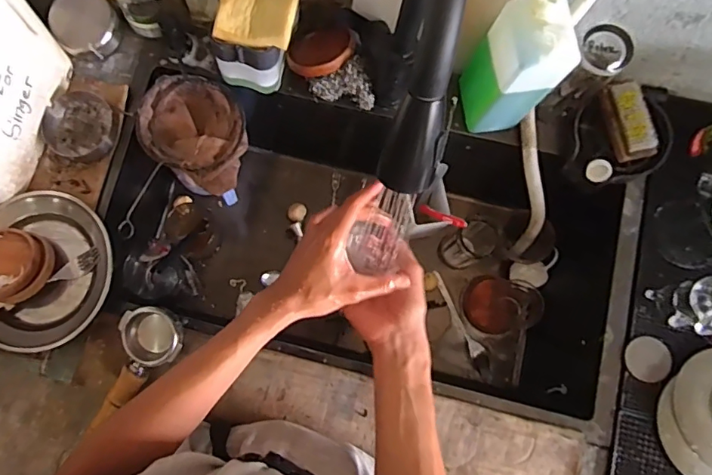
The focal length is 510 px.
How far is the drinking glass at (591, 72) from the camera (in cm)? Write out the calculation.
Edges: (614, 23), (558, 115)
Real span ≈ 13.7 cm
Apparent span = √((614 - 558)² + (115 - 23)²) = 108 px
Distance = focal length · real span / apparent span = 510 · 13.7 / 108 = 64.7 cm
